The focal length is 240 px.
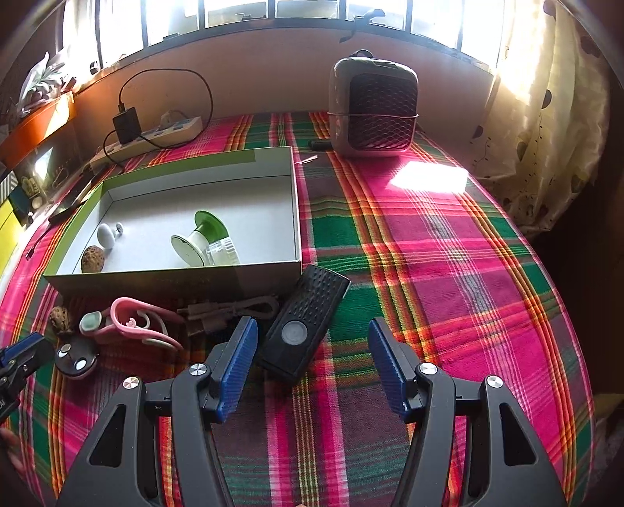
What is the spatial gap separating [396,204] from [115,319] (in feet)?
0.81

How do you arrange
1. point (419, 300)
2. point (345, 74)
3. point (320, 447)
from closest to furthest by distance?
1. point (320, 447)
2. point (419, 300)
3. point (345, 74)

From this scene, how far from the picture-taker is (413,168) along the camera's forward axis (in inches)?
11.03

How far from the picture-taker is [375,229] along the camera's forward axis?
0.20 metres

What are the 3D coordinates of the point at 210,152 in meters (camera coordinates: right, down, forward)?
(-0.144, -0.156, 0.298)

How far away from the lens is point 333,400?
0.11m

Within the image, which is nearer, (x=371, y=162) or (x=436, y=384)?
(x=436, y=384)

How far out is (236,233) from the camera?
0.620 ft

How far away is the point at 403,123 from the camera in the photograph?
0.809 ft

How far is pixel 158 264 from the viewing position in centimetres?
16.7

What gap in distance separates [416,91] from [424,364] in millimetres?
296

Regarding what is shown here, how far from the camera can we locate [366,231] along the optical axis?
0.20 m

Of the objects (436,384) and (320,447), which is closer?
(436,384)

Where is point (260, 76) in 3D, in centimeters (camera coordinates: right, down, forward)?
(-10.0, -37.0, 36.8)

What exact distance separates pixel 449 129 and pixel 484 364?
0.58 meters

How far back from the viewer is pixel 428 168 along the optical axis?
0.931 feet

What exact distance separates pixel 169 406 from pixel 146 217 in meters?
0.21

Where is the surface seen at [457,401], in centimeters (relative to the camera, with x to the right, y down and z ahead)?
(5.0, 4.8, 6.1)

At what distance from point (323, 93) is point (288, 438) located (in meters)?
0.54

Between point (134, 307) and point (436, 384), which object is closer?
point (436, 384)

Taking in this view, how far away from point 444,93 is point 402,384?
2.003 feet

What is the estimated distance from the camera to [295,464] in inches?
3.53

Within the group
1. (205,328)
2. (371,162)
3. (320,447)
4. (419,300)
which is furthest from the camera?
(371,162)
